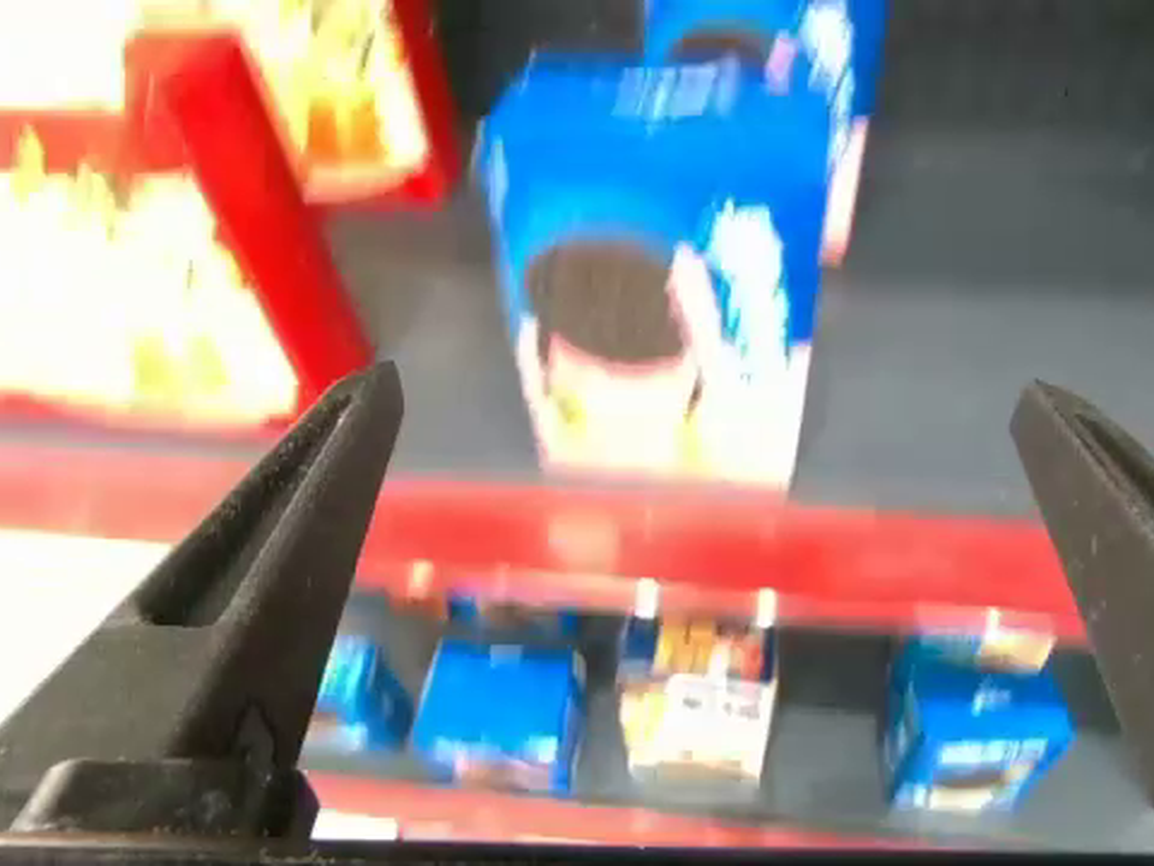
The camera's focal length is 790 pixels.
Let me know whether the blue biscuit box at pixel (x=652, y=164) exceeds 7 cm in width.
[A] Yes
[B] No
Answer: A
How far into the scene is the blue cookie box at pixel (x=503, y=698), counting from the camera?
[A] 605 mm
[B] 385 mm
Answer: A
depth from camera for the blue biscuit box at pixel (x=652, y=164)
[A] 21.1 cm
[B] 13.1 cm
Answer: A
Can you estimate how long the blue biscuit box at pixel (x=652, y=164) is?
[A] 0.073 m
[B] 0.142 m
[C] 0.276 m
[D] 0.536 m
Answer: B
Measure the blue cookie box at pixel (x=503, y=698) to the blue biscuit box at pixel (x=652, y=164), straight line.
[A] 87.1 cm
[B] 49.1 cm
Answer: B
